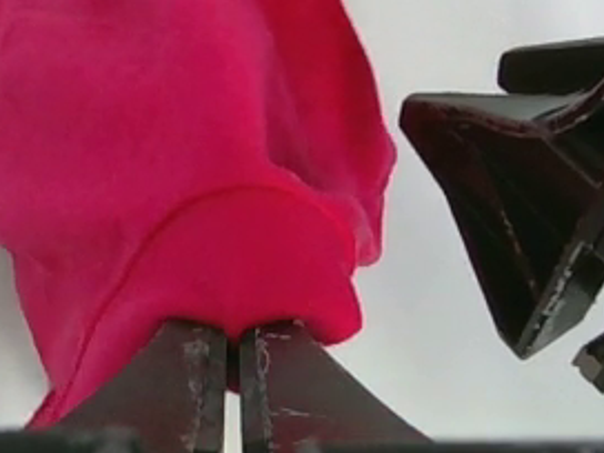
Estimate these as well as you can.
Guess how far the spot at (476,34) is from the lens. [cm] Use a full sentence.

The distance between the lens and the spot at (476,34) is 54.9 cm.

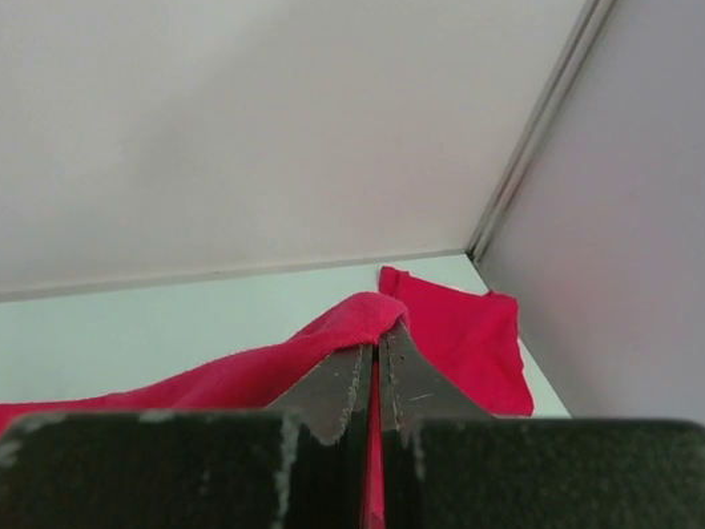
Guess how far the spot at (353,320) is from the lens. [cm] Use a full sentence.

The distance between the lens and the spot at (353,320) is 12.8 cm.

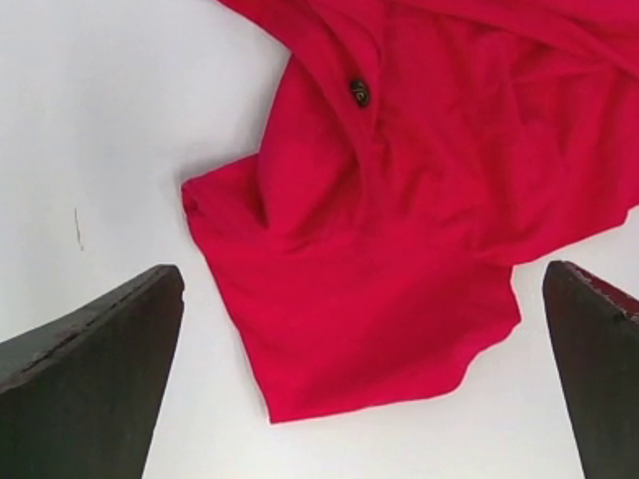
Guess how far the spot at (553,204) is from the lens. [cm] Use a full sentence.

The distance between the lens and the spot at (553,204) is 40.0 cm.

